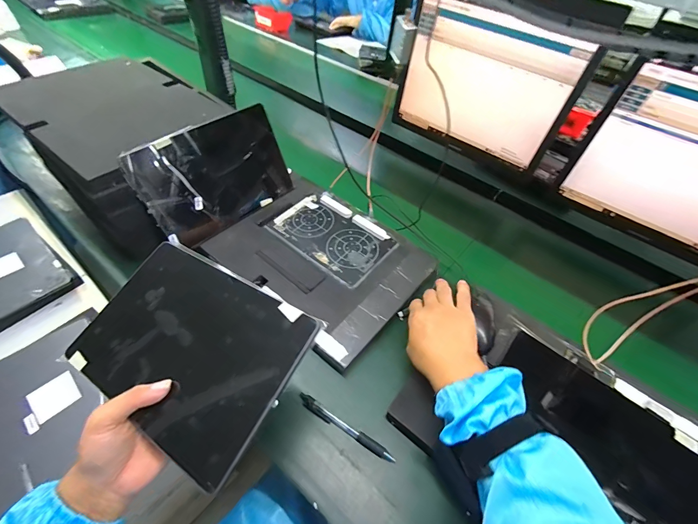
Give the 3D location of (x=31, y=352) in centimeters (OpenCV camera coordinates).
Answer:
(-51.4, 14.7, 53.0)

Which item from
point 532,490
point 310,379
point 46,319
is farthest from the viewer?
point 46,319

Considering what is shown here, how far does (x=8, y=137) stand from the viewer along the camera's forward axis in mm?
715

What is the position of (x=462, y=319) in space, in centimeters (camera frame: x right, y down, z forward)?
(14.4, 7.2, 41.6)

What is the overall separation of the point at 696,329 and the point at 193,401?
2.542 feet

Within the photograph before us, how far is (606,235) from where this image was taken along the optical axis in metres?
0.76

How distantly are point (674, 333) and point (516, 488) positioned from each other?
539mm

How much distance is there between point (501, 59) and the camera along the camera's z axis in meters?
0.63

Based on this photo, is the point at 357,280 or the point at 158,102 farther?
the point at 158,102

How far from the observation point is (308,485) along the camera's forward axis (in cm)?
37.6

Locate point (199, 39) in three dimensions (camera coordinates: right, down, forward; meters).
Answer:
(-0.283, -0.421, 0.622)

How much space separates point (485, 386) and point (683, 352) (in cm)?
48.8

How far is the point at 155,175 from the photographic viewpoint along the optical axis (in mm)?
492

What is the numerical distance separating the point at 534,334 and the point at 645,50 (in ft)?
1.20

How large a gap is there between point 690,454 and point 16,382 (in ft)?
3.02

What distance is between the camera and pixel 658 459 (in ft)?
1.32

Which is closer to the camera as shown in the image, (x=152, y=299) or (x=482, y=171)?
(x=152, y=299)

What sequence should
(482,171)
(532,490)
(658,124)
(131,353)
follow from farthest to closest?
(482,171)
(658,124)
(131,353)
(532,490)

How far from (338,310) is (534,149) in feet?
1.72

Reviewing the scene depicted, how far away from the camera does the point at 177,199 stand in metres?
0.53

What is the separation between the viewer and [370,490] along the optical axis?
38.4 centimetres

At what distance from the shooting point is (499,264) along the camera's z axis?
755mm

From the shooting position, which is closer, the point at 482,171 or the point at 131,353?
the point at 131,353
